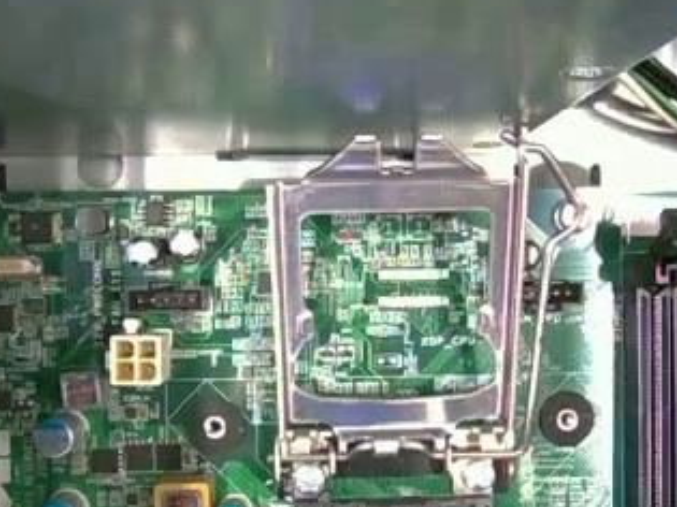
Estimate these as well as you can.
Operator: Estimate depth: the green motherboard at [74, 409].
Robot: 177mm
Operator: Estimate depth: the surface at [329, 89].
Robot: 126mm
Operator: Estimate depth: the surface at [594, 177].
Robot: 192mm
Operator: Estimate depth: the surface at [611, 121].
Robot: 193mm
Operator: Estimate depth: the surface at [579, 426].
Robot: 182mm
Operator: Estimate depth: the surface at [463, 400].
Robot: 176mm
